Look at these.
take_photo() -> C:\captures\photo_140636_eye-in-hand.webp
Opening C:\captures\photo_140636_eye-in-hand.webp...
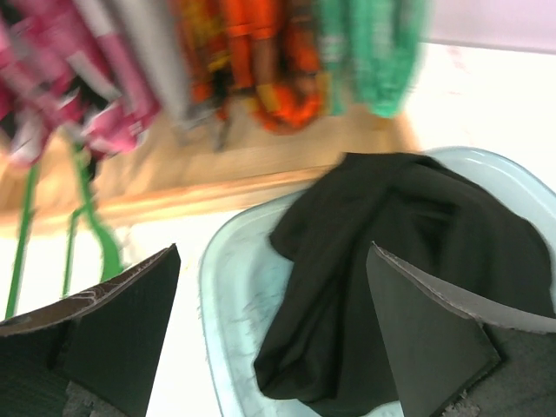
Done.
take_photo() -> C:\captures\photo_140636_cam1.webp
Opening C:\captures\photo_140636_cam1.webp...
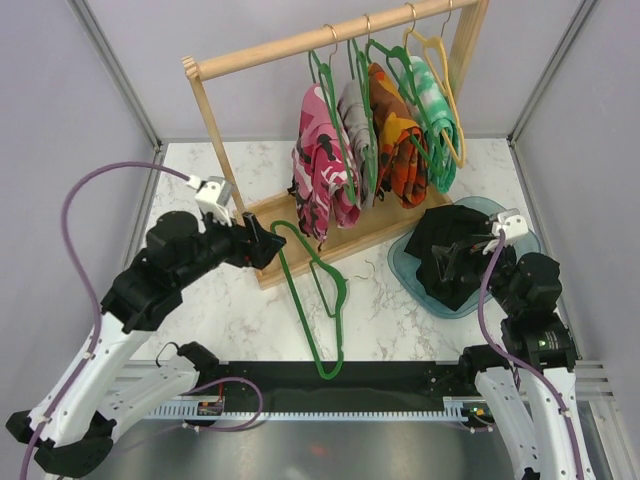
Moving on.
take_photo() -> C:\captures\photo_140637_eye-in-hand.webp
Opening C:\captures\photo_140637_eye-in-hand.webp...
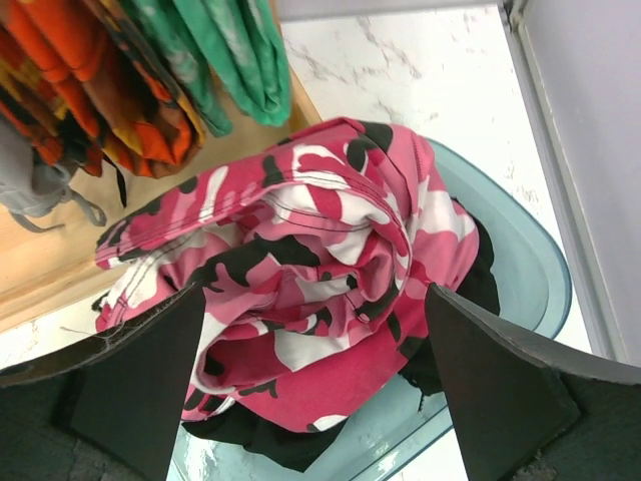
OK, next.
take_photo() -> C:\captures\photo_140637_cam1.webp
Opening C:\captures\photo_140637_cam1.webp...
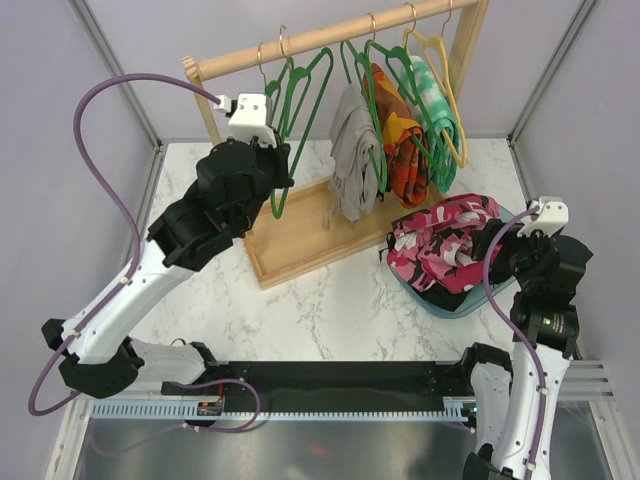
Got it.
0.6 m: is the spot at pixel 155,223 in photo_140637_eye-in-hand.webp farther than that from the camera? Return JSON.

{"value": false}

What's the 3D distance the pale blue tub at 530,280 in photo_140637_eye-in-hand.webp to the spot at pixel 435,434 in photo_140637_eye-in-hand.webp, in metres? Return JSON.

{"value_m": 0.149}

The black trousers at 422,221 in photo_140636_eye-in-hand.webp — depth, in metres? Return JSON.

{"value_m": 0.274}

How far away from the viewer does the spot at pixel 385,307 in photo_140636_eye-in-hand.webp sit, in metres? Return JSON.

{"value_m": 0.126}

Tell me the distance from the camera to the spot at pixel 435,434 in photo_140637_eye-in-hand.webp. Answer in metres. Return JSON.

{"value_m": 0.269}

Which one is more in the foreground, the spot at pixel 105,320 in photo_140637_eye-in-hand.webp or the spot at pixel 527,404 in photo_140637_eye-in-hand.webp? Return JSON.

{"value": "spot at pixel 527,404 in photo_140637_eye-in-hand.webp"}

